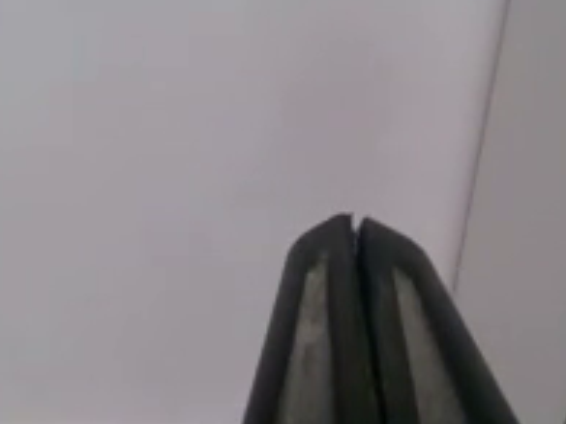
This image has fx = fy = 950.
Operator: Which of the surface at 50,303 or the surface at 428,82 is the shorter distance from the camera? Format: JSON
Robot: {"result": "surface at 428,82"}
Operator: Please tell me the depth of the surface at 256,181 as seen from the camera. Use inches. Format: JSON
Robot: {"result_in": 31}
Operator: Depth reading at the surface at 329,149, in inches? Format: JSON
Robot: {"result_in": 30}
